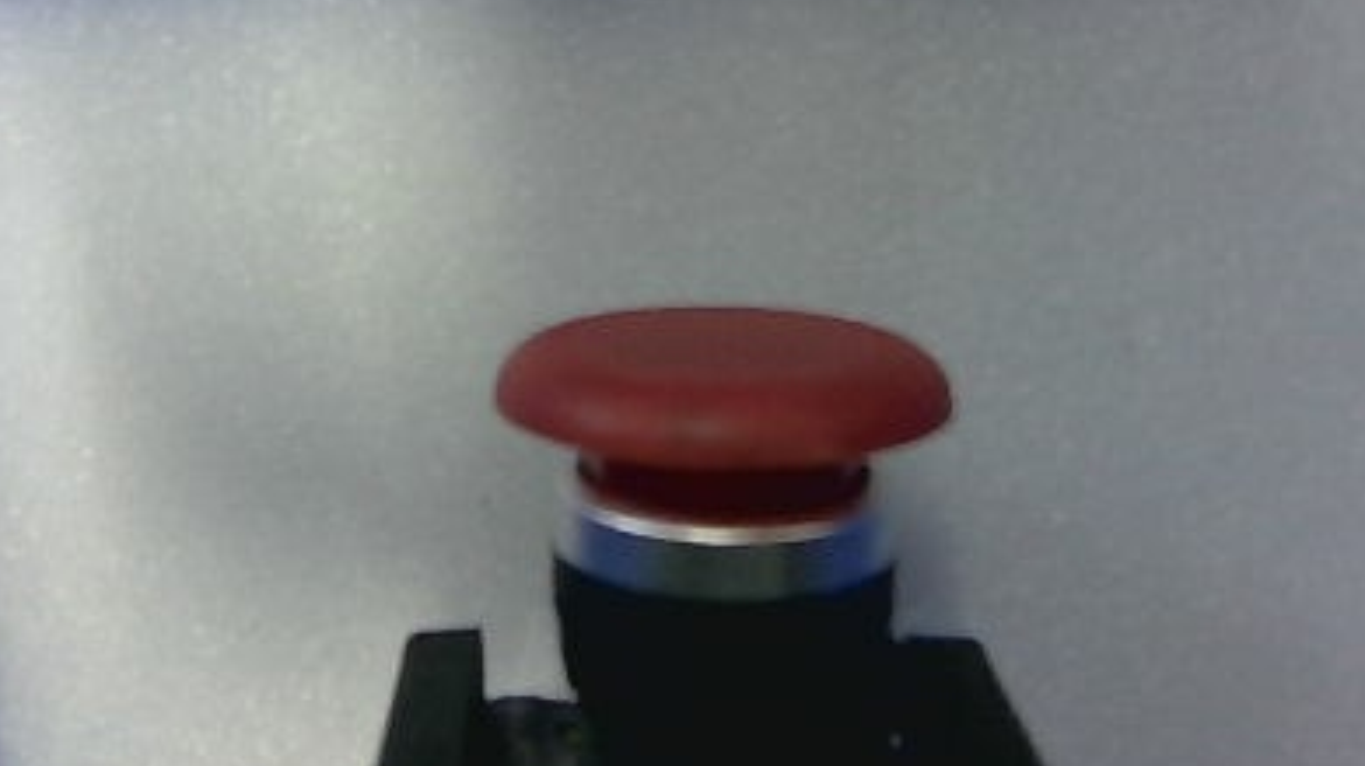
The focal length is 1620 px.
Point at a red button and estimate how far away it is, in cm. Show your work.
Pixel: (645, 386)
Opposite edges: (498, 389), (950, 389)
Apparent span = 950 - 498 = 452 px
Real span ≈ 3.9 cm
Distance from the camera = focal length * real span / apparent span = 1620 * 3.9 / 452 = 14.0 cm
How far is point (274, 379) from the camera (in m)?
0.17
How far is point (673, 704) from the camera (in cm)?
13.7
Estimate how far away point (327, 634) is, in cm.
17.3
